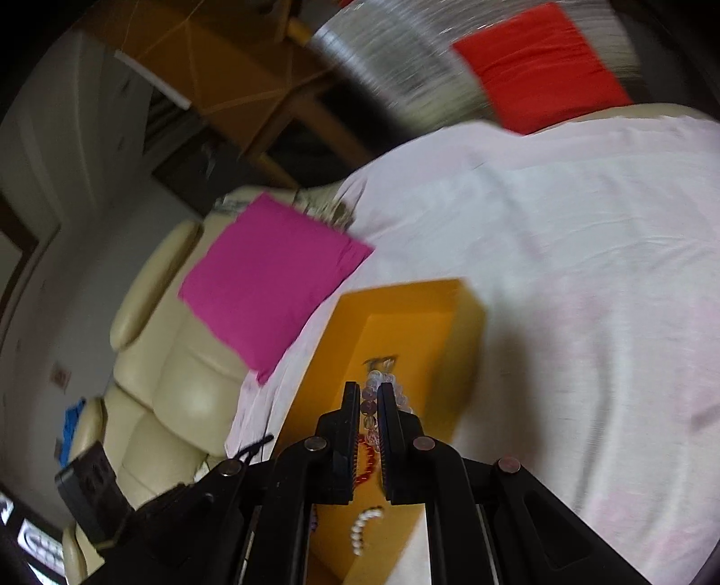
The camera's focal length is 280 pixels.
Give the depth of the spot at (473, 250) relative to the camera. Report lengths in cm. 35.5 centimetres.
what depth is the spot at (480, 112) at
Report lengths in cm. 69.4 centimetres.
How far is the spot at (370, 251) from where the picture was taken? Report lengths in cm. 58.9 centimetres.
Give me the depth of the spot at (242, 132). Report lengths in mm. 843 millimetres.
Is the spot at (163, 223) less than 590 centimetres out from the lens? Yes.
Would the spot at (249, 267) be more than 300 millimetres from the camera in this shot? Yes.
